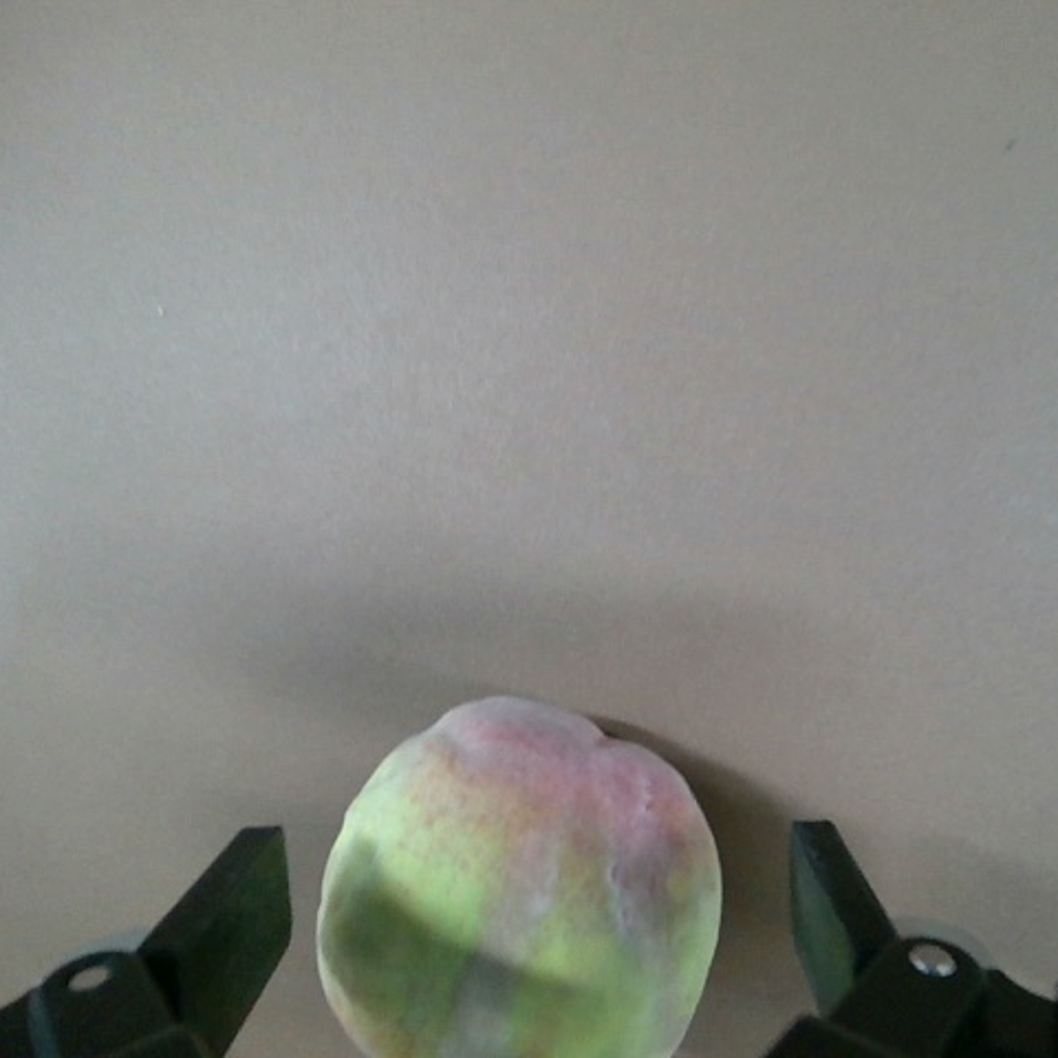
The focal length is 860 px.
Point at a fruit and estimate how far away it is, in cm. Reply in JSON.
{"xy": [525, 882], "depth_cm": 14.0}
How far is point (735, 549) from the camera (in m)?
0.20
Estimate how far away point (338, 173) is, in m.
0.24
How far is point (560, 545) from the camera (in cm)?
20.9
